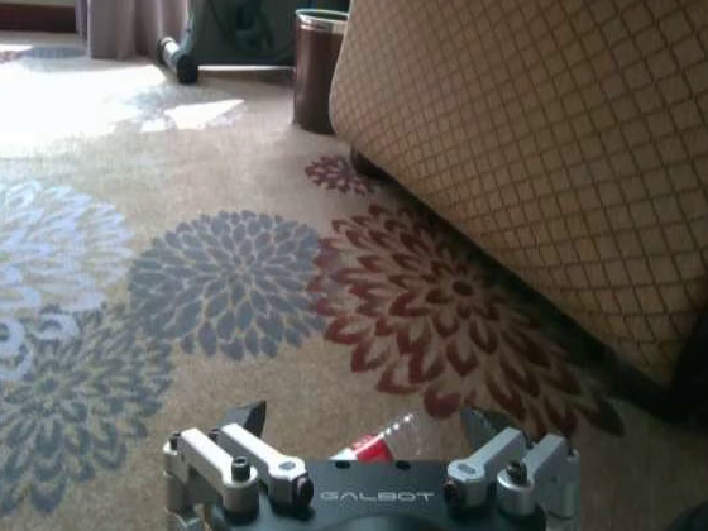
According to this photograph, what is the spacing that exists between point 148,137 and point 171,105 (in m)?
0.262

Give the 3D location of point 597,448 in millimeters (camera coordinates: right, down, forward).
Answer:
(307, 173, 520)

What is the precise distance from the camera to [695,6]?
47.7 cm

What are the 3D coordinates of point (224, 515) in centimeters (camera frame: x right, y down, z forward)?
(-3.8, 5.5, 11.7)

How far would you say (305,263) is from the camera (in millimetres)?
750

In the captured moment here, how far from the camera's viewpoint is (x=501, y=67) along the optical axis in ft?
2.235

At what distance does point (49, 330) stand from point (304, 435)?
1.232 feet

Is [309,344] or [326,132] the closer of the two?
[309,344]

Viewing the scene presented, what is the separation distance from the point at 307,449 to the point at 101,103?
1.225 meters

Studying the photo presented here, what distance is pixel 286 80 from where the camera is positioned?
177.7cm

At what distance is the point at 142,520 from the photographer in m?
0.386

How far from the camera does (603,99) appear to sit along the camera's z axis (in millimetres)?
557

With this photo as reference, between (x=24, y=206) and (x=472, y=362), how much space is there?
2.792ft

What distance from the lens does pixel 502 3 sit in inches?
26.51

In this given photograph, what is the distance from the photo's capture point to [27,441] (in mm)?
430

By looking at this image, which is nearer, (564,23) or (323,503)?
(323,503)

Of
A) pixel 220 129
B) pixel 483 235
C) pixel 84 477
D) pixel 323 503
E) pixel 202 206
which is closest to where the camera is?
pixel 323 503
